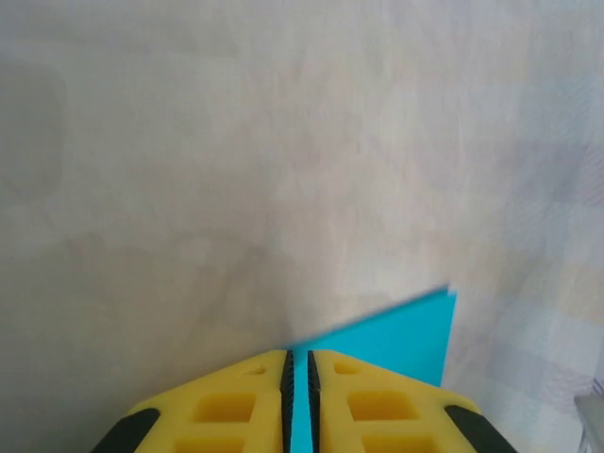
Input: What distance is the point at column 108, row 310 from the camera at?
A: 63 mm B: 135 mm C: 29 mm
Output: A
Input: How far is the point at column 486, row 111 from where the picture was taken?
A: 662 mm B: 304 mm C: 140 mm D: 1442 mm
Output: C
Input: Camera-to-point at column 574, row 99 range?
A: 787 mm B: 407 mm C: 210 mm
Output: C
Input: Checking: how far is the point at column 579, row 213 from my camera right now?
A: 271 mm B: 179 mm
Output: A
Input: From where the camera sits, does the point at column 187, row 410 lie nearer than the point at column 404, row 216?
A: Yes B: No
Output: A
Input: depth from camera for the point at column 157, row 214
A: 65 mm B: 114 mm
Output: A
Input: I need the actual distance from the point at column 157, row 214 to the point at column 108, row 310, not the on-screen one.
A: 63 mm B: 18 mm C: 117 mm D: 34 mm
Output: B
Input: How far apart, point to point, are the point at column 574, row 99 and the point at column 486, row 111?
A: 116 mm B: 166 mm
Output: A
